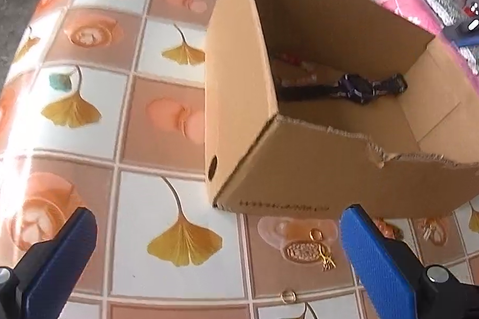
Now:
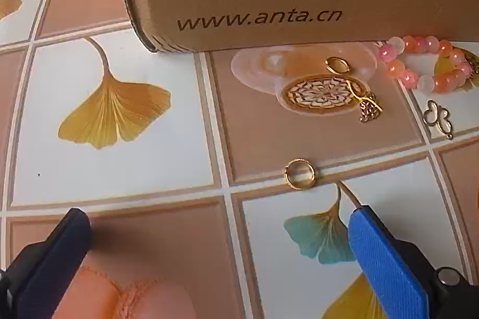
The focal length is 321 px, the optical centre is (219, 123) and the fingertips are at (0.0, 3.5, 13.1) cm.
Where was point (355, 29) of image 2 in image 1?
[331, 214]
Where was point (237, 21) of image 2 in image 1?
[272, 206]
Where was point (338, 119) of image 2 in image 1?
[311, 268]
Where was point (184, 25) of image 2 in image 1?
[243, 203]
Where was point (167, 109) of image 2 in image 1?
[220, 249]
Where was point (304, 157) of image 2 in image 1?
[291, 287]
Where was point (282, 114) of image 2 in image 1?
[282, 262]
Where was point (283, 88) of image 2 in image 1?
[284, 246]
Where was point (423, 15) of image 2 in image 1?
[377, 209]
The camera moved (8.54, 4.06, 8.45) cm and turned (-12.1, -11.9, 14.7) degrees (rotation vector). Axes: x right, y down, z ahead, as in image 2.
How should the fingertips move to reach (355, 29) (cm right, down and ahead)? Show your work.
Same point in image 1: (331, 214)
Lens distortion: too large to triangulate
Depth ≈ 14.9 cm
Right of the camera ≈ 7.0 cm
Down from the camera ≈ -4.8 cm
Offset = (right, down, depth) − fingertips = (7.0, -4.8, 14.9) − (0.0, 3.5, 13.1) = (7.0, -8.3, 1.8) cm
If I closed now, would that point be between the fingertips? no
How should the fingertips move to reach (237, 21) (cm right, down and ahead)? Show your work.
Same point in image 1: (272, 206)
Lens distortion: small
Without the rotation = (272, 206) rotated by (12.1, 11.9, -14.7) degrees = (353, 115)
Disparity in x = 353 − 237 = 116 px
Pixels from centre = 353 − 219 = 134 px
Depth = (focal length × move right − pixels from centre × move ahead) ÷ disparity = (321 × 8.54 − 134 × 8.45) ÷ 116 = (2741.34 − 1132.3) ÷ 116 = 1609.04 ÷ 116 = 13.9 cm
Right of the camera ≈ 0.8 cm
Down from the camera ≈ -4.6 cm
Offset = (right, down, depth) − fingertips = (0.8, -4.6, 13.9) − (0.0, 3.5, 13.1) = (0.8, -8.1, 0.8) cm
If I closed now, would that point be between the fingertips? no
